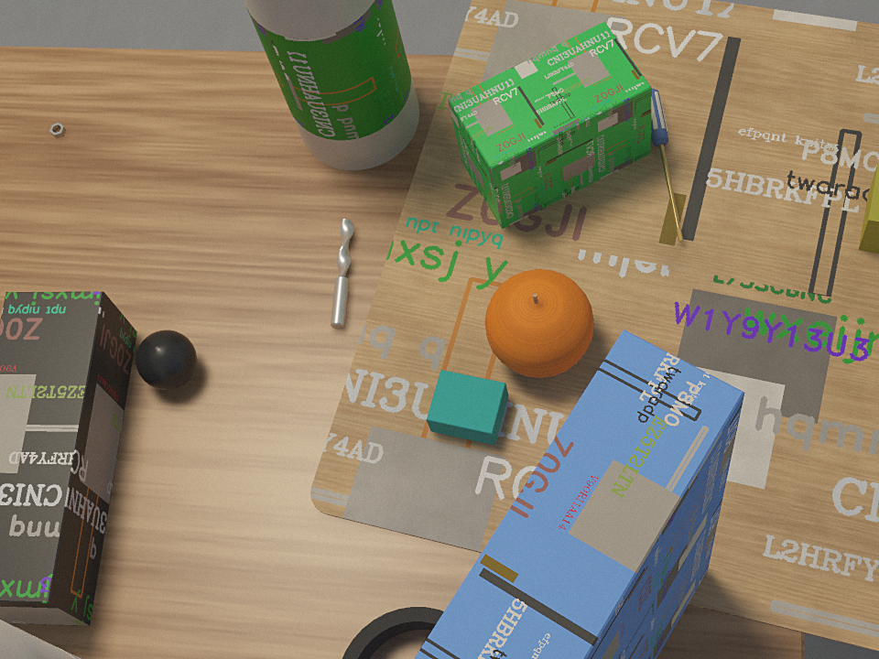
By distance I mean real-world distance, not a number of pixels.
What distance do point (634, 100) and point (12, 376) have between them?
430 millimetres

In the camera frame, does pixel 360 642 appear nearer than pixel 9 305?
Yes

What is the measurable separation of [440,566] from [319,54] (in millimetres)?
323

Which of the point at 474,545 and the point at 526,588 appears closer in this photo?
the point at 526,588

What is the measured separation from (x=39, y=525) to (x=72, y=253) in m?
0.230

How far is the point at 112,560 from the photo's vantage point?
33.55 inches

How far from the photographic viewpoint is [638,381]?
1.773 ft

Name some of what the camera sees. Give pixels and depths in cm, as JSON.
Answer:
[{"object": "screwdriver", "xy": [660, 143], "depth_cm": 91.1}]

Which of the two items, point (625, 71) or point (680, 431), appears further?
point (625, 71)

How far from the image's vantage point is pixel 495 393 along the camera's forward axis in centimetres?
83.8

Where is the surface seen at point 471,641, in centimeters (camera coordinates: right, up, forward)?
(1.2, -11.8, 50.7)

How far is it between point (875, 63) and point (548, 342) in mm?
324

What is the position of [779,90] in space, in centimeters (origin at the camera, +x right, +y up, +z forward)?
(23.5, 16.6, 92.5)

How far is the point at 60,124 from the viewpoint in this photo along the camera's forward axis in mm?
991

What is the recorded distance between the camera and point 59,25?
6.725 ft

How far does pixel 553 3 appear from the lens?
38.60 inches

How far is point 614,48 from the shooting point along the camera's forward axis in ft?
2.821

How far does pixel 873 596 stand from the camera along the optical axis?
77.9 cm
